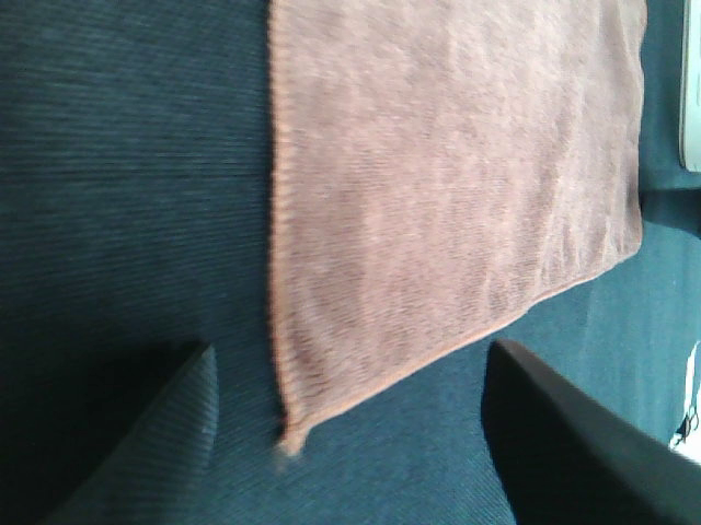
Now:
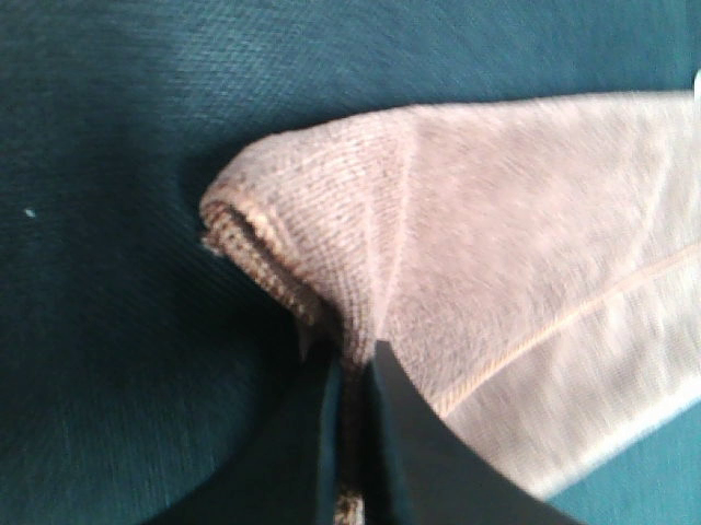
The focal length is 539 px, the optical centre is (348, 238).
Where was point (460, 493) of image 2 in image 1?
on the gripper
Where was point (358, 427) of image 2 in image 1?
on the gripper
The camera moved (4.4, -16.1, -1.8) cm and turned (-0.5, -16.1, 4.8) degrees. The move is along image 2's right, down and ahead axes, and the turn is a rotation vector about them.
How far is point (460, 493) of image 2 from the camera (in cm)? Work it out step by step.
In image 1: it moves with the camera, so can't triangulate
Depth ≈ 6.5 cm
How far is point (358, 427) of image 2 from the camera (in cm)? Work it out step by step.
In image 1: it moves with the camera, so can't triangulate
Depth ≈ 10.6 cm
